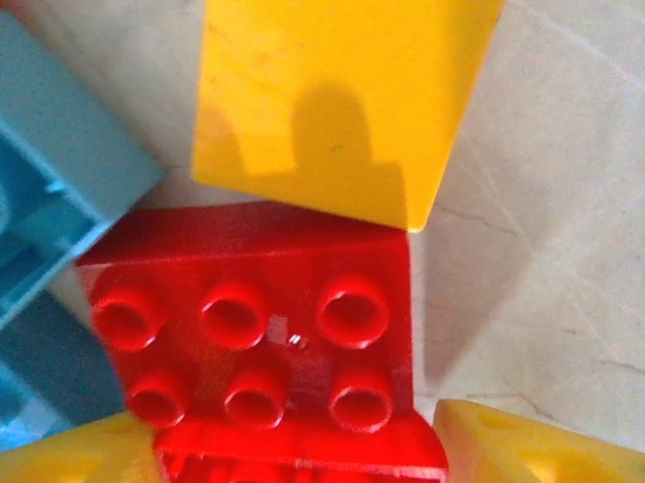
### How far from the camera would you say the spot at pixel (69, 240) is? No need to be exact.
6 cm

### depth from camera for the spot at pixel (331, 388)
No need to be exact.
7 cm

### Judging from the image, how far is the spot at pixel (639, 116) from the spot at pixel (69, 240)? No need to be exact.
8 cm

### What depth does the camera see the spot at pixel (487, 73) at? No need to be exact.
7 cm

